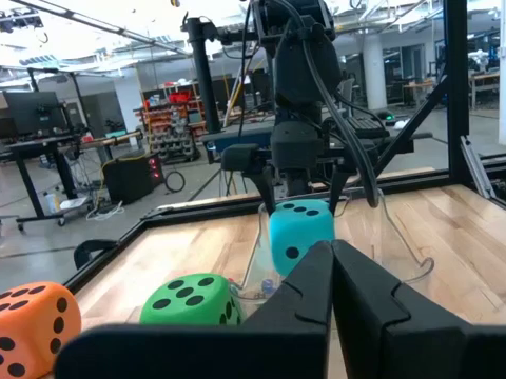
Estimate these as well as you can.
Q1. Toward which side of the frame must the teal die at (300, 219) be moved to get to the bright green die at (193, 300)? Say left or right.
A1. left

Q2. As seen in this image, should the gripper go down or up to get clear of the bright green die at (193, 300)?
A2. up

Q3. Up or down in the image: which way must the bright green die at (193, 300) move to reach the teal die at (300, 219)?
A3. up

